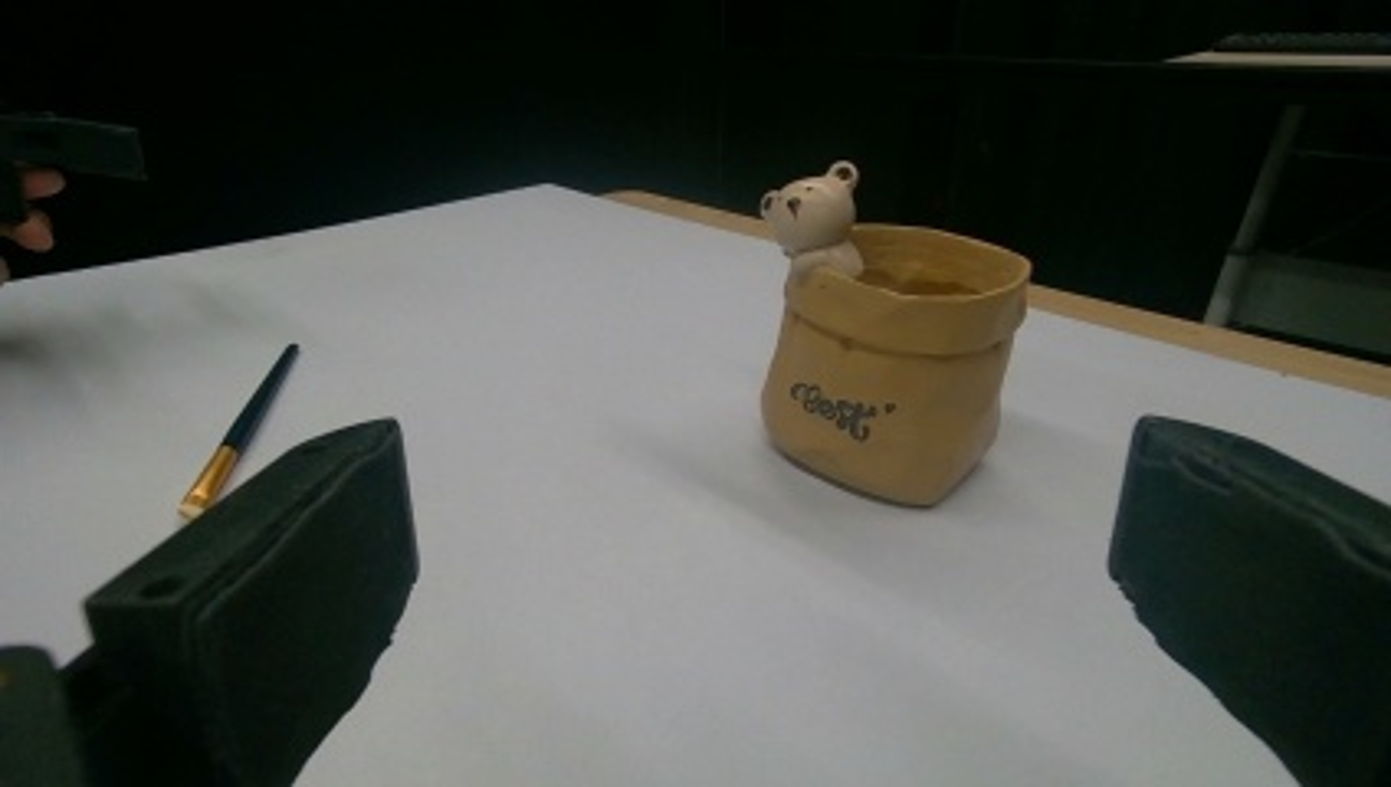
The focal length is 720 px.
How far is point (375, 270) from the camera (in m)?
0.483
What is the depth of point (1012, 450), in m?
0.278
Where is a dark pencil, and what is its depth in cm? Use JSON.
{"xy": [205, 483], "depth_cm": 25.3}
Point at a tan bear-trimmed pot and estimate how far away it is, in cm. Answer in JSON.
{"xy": [897, 336], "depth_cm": 21.6}
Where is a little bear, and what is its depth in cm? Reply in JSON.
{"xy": [808, 208], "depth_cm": 22.4}
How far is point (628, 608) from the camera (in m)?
0.206
